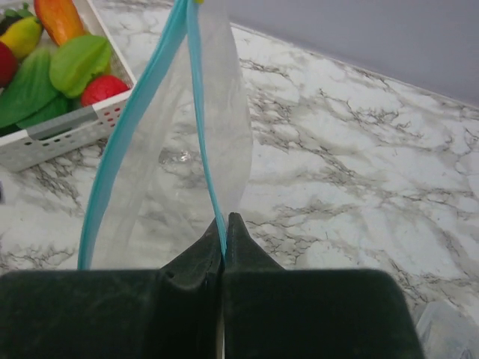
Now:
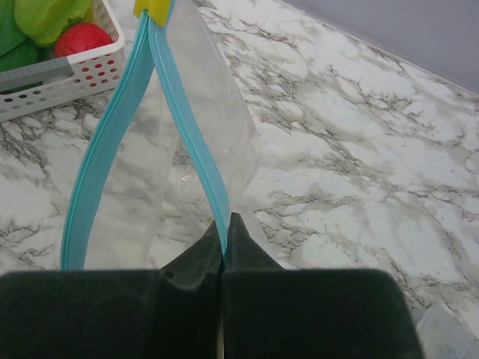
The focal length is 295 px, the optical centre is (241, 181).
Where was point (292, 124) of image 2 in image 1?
[289, 144]
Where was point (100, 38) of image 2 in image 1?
[118, 87]
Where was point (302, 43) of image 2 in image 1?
[293, 72]
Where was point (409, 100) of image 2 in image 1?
[396, 113]
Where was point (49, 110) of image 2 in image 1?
[78, 150]
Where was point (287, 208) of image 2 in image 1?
[289, 219]
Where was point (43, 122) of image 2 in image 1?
[73, 160]
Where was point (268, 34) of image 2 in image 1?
[261, 67]
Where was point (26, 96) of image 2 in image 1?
[59, 140]
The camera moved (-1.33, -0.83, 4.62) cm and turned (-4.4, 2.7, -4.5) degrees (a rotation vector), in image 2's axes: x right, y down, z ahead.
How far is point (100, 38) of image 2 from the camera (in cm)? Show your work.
In image 1: (118, 87)
Lens distortion: small
Without the rotation = (118, 87) rotated by (4.4, -2.7, 4.5) degrees = (107, 49)
Disparity in y = 49 − 38 = 11 px
Pixels from centre = 49 − 181 = -132 px
Depth = (focal length × move down − pixels from centre × move ahead) ÷ disparity = (295 × (-0.83) − (-132) × 4.62) ÷ 11 = (-244.85 − (-609.84)) ÷ 11 = 364.99 ÷ 11 = 33.2 cm
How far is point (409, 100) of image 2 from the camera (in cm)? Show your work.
In image 1: (396, 113)
Lens distortion: small
Without the rotation = (396, 113) rotated by (4.4, -2.7, 4.5) degrees = (387, 103)
Disparity in x = 387 − 409 = -22 px
Pixels from centre = 387 − 241 = 146 px
Depth = (focal length × move right − pixels from centre × move ahead) ÷ disparity = (295 × (-1.33) − 146 × 4.62) ÷ (-22) = (-392.35 − 674.52) ÷ (-22) = -1066.87 ÷ (-22) = 48.5 cm
